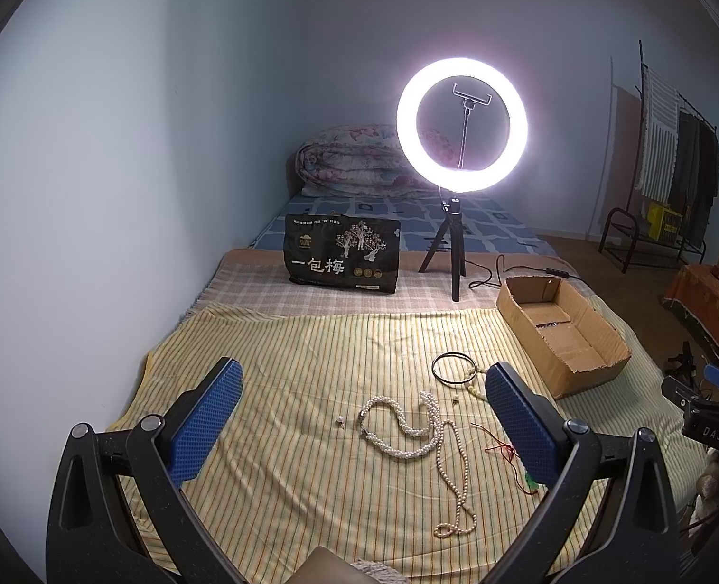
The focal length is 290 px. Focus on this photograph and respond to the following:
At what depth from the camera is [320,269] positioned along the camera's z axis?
59.1 centimetres

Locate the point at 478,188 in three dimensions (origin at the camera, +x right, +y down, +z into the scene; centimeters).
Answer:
(23.3, -20.0, 51.3)

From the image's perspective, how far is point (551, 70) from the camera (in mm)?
1182

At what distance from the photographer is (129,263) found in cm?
34.6

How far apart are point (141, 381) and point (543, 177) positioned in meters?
2.260

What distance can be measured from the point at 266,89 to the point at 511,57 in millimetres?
1526

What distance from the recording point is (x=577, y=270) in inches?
55.02

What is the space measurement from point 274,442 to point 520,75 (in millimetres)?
2118

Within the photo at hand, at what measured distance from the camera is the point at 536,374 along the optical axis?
0.392 m

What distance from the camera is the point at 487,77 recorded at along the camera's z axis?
378 millimetres

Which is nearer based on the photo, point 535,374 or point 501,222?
point 535,374

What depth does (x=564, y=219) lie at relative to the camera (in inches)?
69.56

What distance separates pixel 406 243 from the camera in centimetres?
85.3

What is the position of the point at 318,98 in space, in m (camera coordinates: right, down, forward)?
(-0.238, -1.103, 1.404)

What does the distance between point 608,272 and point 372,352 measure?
184.9 cm

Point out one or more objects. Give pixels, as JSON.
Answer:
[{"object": "long thin bead string", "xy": [456, 482]}, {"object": "thick pearl necklace", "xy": [399, 428]}]

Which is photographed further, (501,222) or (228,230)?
(501,222)

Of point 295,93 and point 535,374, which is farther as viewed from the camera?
point 295,93
